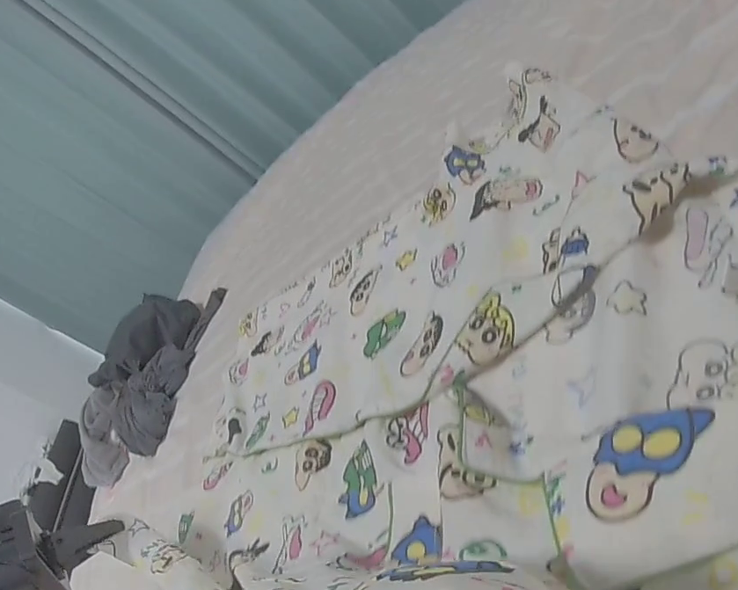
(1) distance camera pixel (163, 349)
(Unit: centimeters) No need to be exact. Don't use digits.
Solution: Ninety-four centimetres
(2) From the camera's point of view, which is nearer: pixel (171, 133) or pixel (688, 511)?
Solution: Pixel (688, 511)
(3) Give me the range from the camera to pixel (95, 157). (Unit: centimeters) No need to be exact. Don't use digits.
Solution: One hundred eighty-three centimetres
